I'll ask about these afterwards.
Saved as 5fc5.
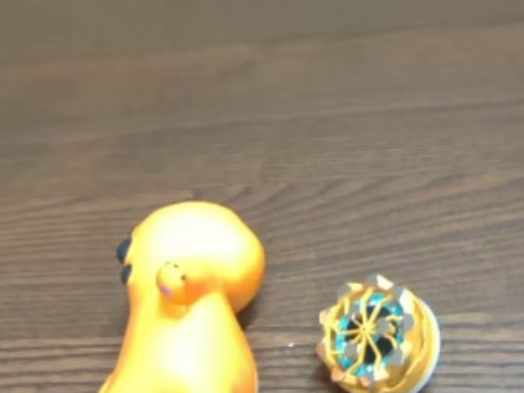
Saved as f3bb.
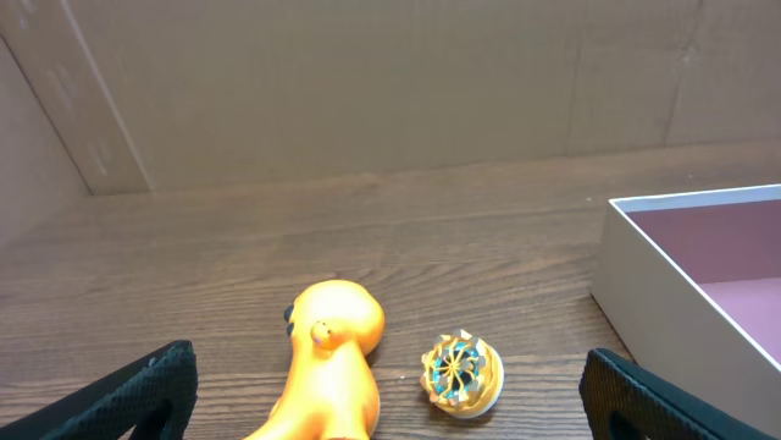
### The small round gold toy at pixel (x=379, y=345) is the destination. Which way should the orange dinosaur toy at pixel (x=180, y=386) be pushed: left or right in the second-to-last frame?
right

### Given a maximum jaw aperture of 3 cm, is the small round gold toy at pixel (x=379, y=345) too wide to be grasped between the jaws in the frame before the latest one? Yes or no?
Yes.

